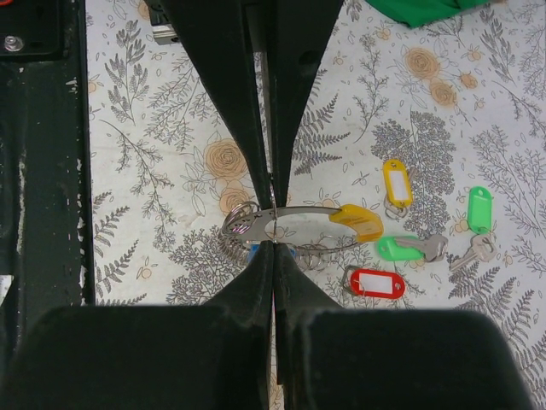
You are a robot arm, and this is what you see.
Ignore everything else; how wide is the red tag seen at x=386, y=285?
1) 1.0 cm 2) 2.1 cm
2) 2.1 cm
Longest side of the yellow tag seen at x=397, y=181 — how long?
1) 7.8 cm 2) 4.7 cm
2) 4.7 cm
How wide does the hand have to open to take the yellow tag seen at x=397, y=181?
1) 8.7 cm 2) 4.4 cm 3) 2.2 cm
3) 2.2 cm
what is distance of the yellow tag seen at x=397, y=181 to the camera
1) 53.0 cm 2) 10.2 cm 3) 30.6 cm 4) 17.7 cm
3) 30.6 cm
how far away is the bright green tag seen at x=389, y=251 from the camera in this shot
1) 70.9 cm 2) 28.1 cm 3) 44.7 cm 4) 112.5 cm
2) 28.1 cm
